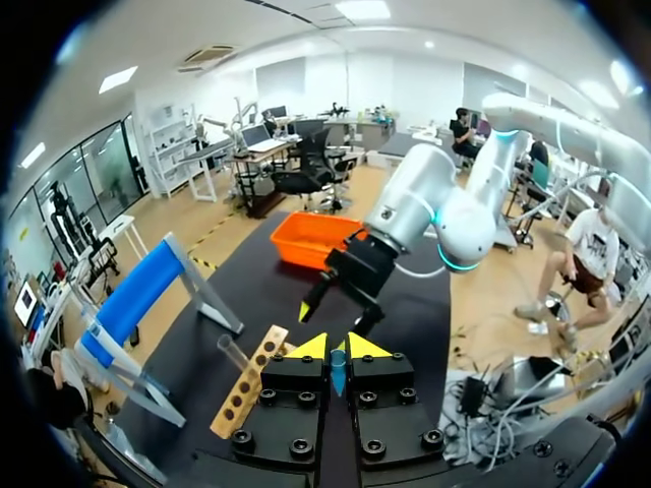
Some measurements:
**Please report the distance between the lens and the surface at (508, 234). Answer in m. Number only.**
1.82

**what depth is the rack @ (249, 384) at
Answer in m. Number only.**
0.29

**Which is nearest the camera out of the surface at (398, 324) and the surface at (328, 173)?**
surface at (398, 324)

**Quick one: depth of the surface at (311, 136)? Answer in m. Number only.**
1.69

**the camera and the surface at (243, 221) less than 0.94 m apart? (yes/no)**
No

